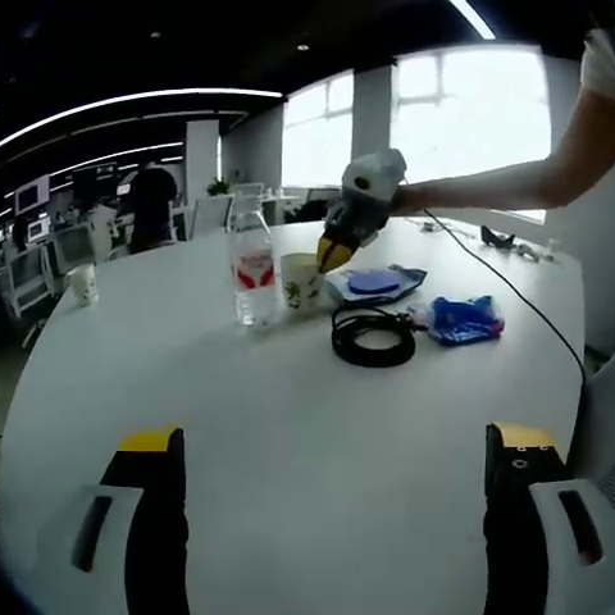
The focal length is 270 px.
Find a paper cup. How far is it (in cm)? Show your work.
Location: (303, 281)
Edges: (302, 253), (302, 313)
Size in pixels = 313 - 253 = 60 px
Real size ≈ 9.0 cm
Depth = focal length * real size / size in pixels = 270 * 9.0 / 60 = 40.5 cm
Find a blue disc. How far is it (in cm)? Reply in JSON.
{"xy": [368, 282], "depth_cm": 49.9}
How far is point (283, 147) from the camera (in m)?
4.08
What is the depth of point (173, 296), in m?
0.46
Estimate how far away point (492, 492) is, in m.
0.07
